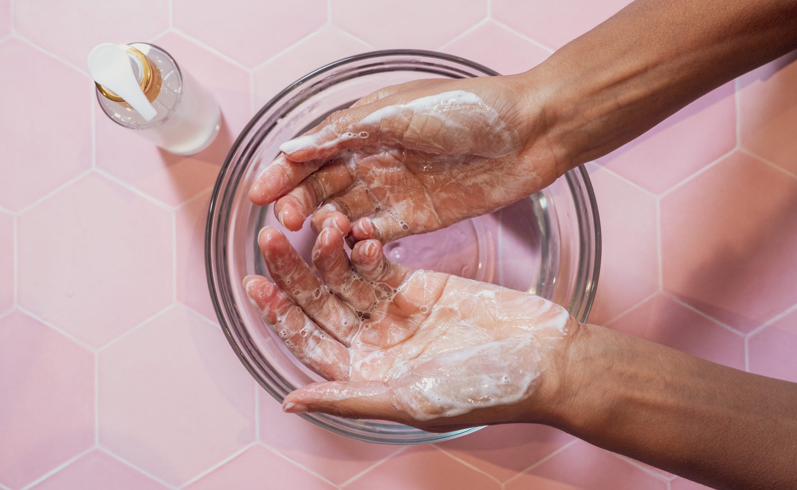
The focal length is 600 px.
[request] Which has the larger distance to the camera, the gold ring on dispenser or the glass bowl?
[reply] The glass bowl.
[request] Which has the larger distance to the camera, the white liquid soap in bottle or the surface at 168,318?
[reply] The surface at 168,318.
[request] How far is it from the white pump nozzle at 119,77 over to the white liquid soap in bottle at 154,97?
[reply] About 2.0 centimeters.
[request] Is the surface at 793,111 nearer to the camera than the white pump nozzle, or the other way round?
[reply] The white pump nozzle.
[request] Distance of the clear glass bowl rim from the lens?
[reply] About 33.0 centimeters.
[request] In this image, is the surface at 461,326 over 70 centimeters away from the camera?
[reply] No.
